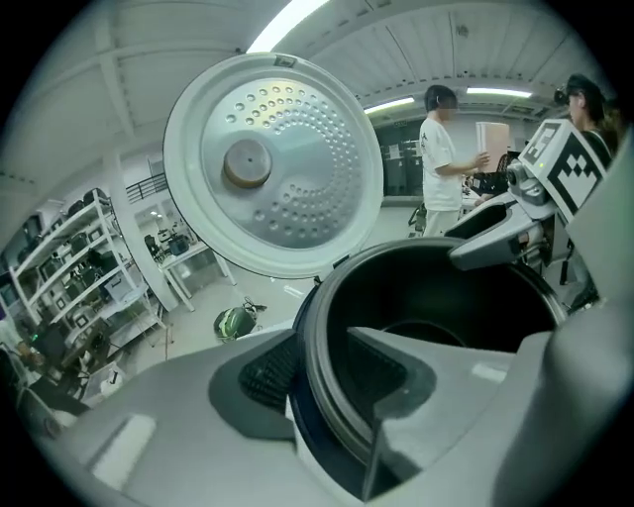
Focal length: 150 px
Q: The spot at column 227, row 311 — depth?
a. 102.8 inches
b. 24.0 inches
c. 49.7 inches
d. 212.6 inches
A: c. 49.7 inches
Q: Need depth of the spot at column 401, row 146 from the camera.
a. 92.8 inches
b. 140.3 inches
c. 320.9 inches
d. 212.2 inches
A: b. 140.3 inches
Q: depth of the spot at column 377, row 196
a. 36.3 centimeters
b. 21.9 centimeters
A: b. 21.9 centimeters
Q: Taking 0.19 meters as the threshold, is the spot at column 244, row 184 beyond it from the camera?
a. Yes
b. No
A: b. No
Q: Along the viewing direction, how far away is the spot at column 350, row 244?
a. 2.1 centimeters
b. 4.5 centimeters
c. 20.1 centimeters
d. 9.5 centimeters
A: c. 20.1 centimeters
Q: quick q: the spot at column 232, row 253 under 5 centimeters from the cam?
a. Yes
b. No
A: b. No
